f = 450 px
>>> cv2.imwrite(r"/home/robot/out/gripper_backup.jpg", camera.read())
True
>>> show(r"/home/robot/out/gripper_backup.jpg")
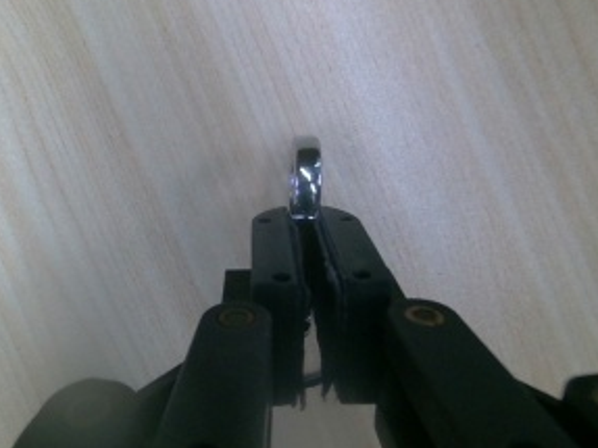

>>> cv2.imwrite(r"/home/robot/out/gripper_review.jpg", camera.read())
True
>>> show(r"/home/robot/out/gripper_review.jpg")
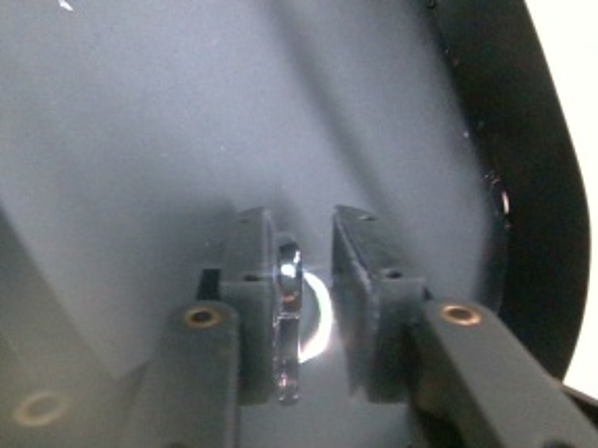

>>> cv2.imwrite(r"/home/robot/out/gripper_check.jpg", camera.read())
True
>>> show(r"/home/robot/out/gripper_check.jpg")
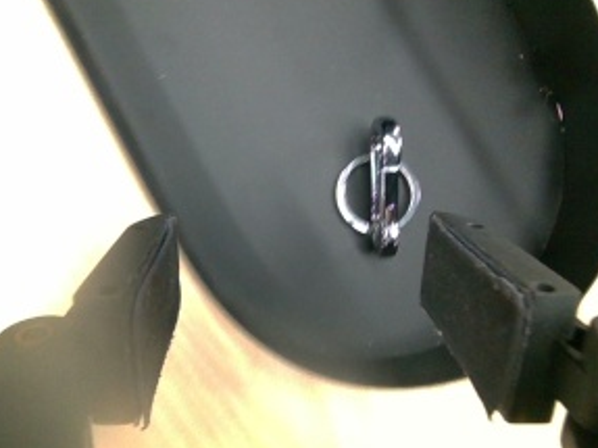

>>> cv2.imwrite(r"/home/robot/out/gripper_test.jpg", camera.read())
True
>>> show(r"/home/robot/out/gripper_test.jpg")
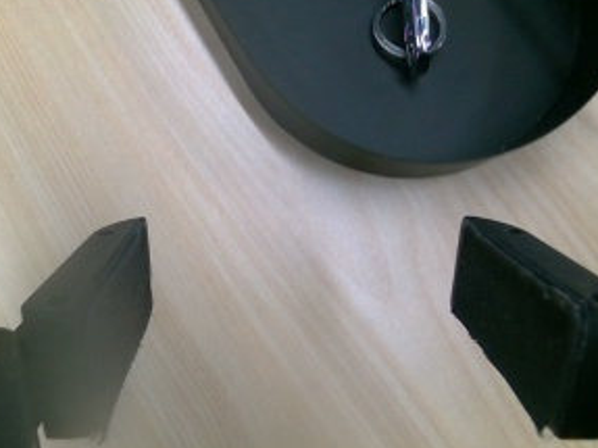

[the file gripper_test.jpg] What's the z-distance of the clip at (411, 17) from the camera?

18.6 cm.

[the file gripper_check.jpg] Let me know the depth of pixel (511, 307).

7.4 cm.

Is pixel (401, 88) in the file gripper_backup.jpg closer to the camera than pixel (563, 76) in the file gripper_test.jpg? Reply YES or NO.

YES.

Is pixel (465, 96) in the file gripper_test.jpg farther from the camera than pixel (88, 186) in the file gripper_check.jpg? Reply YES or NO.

YES.

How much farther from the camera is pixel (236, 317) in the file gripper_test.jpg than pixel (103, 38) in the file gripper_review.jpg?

6.3 cm.

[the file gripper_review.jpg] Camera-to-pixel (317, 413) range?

14.3 cm.

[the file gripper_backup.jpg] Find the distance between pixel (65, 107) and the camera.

11.4 cm.

